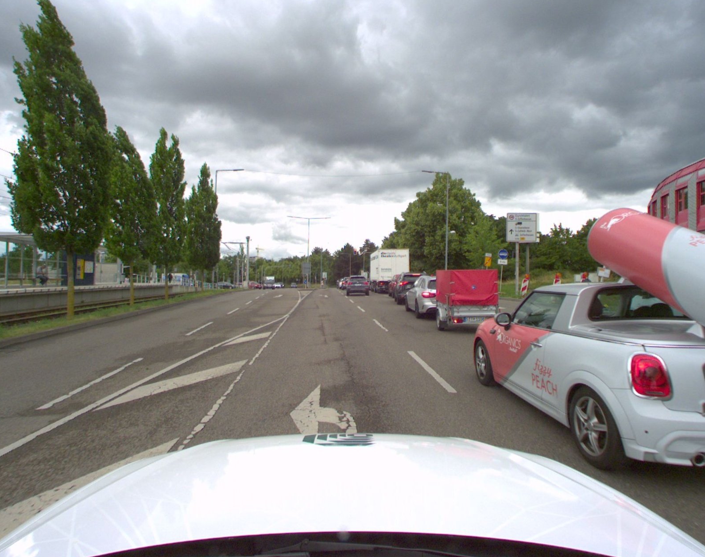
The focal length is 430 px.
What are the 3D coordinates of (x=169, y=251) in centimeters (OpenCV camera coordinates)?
(-1062, -153, 2424)

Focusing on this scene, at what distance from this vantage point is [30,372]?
667 centimetres

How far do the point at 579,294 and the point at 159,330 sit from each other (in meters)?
10.7

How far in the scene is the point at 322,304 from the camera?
21345 mm

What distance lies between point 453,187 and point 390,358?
135 ft

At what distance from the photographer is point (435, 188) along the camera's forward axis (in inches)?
1826

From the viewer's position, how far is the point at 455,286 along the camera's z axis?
1083 cm

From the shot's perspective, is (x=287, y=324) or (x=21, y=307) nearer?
(x=287, y=324)

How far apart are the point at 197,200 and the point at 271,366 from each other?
31058 mm

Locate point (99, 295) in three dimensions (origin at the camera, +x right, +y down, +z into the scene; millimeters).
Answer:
(-17105, 1130, 28140)

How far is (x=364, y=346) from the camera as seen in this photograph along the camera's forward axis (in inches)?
355

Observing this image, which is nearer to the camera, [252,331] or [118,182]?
[252,331]

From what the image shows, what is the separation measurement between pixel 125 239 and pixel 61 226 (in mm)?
4586

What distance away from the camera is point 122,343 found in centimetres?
962

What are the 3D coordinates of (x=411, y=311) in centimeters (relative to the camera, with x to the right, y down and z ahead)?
(232, 128, 1741)

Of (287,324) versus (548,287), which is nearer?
(548,287)

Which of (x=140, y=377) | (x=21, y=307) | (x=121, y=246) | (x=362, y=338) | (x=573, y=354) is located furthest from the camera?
(x=21, y=307)

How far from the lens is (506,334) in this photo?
16.9 ft

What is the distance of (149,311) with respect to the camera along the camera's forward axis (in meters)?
17.4

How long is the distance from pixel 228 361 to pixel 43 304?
2032 centimetres

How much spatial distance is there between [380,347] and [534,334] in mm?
4666

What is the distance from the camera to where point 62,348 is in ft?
28.4

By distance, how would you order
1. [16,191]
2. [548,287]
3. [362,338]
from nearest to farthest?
[548,287] < [362,338] < [16,191]
